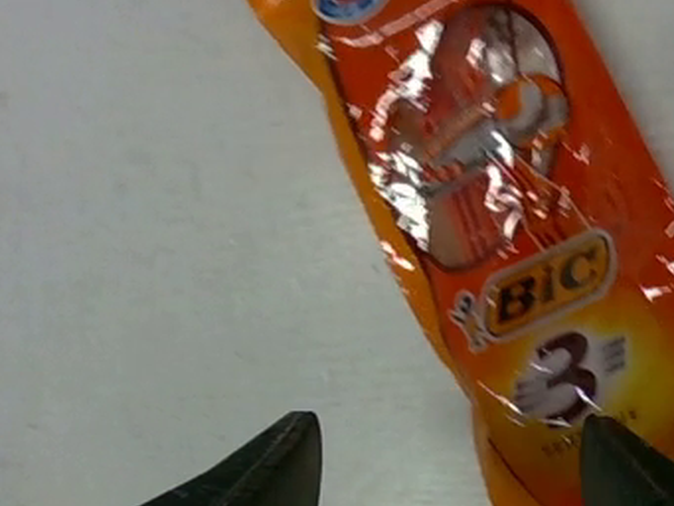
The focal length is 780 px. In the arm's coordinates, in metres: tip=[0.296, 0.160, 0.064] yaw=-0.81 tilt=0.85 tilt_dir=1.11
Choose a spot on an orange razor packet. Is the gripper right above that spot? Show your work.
Orange razor packet: pixel (544, 259)
Where the gripper would land: (494, 389)
Error right in the picture: about 0.012 m
Error up in the picture: about 0.030 m
Picture right, in the arm's axes = (cos(yaw), sin(yaw)) = (cos(-0.81), sin(-0.81)) = (0.689, -0.724)
Picture up, in the arm's axes = (-sin(yaw), cos(yaw)) = (0.724, 0.689)
Move = error right * picture right + error up * picture up = 0.012 * (0.689, -0.724) + 0.030 * (0.724, 0.689) = (0.030, 0.012) m
New position = tip + move = (0.296, 0.160) + (0.030, 0.012) = (0.326, 0.172) m
Distance to move = sqrt(0.030^2 + 0.012^2) = 0.032 m
Lined up (within 0.02 m)? 0.032 >= 0.02, so no
